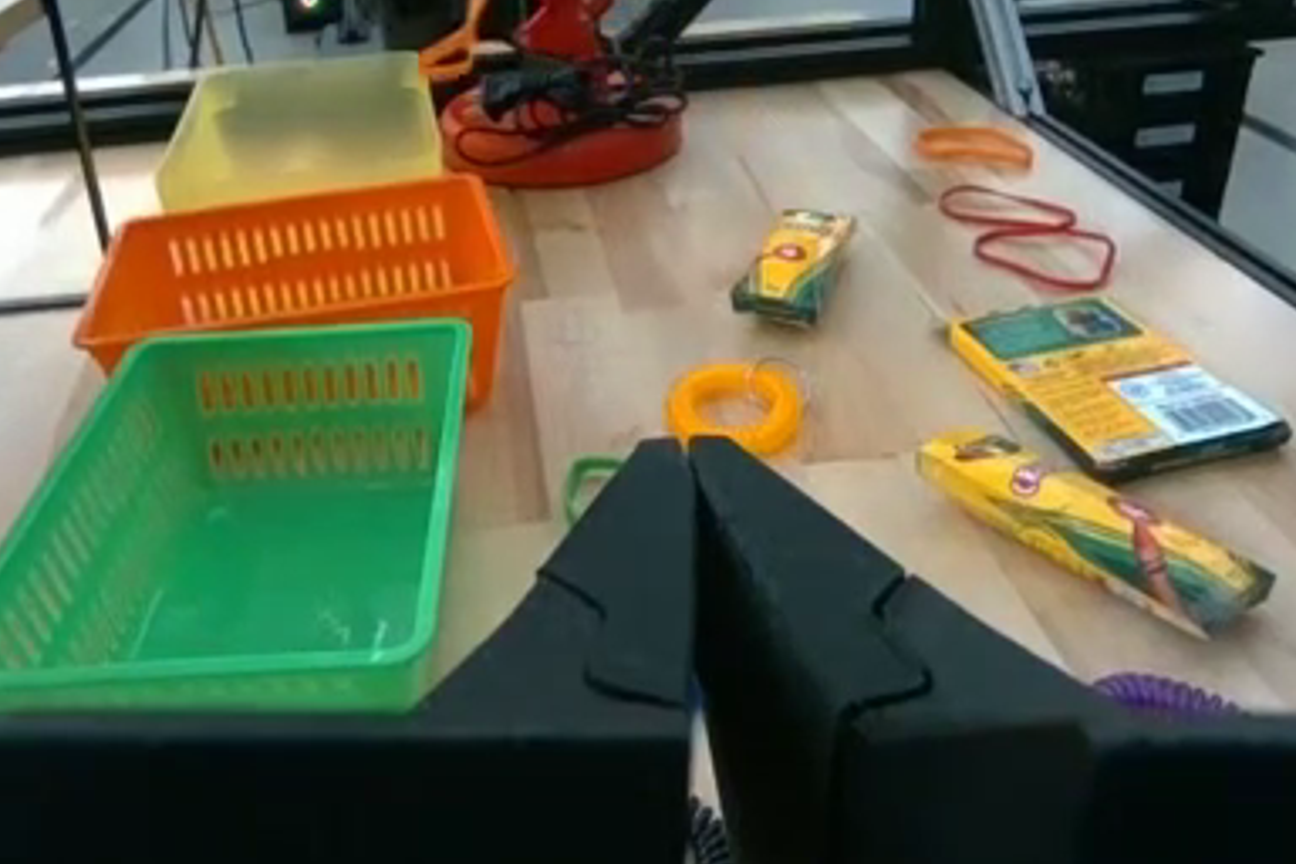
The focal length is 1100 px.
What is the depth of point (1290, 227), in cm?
239.5
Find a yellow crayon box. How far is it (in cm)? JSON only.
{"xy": [1058, 511], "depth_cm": 31.5}
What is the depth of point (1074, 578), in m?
0.319
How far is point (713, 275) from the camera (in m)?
0.509
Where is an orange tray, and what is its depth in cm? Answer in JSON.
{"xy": [366, 254], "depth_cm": 47.8}
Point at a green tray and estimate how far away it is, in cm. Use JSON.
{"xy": [217, 568], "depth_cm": 34.5}
